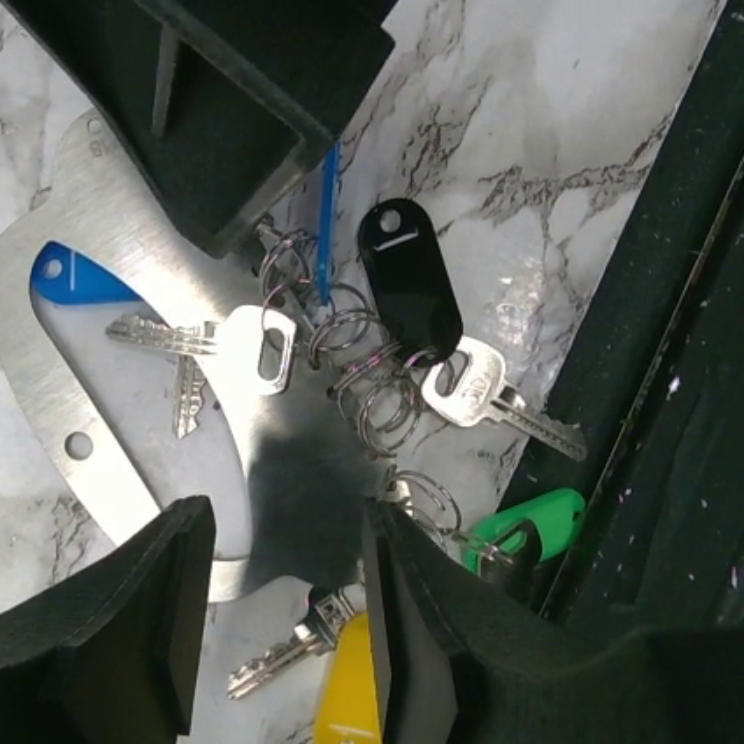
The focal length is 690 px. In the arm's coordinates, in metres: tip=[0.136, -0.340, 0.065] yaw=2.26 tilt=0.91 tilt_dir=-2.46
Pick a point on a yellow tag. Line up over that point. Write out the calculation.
Yellow tag: pixel (344, 736)
Going straight down, the gripper lands at: (292, 500)
Gap right in the image ≈ 0.015 m
Gap up in the image ≈ -0.070 m
Image right, in the arm's axes = (cos(yaw), sin(yaw)) = (cos(2.26), sin(2.26)) = (-0.636, 0.772)
Image up, in the arm's axes = (-sin(yaw), cos(yaw)) = (-0.772, -0.636)
Move = gap right * image right + gap up * image up = 0.015 * (-0.636, 0.772) + (-0.070) * (-0.772, -0.636) = (0.045, 0.056) m
New position = tip + move = (0.136, -0.340) + (0.045, 0.056) = (0.181, -0.284) m
Distance to move = sqrt(0.045^2 + 0.056^2) = 0.072 m
Lined up already (within 0.02 m)? 0.072 >= 0.02, so no
